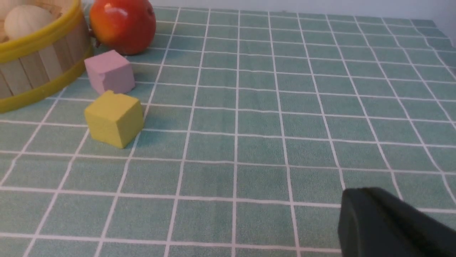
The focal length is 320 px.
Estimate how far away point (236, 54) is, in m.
0.446
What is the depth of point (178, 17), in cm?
51.8
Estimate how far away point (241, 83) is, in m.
0.397
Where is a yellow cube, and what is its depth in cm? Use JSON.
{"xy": [113, 114], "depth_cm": 28.9}
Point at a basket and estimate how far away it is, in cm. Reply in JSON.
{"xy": [43, 57], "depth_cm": 33.4}
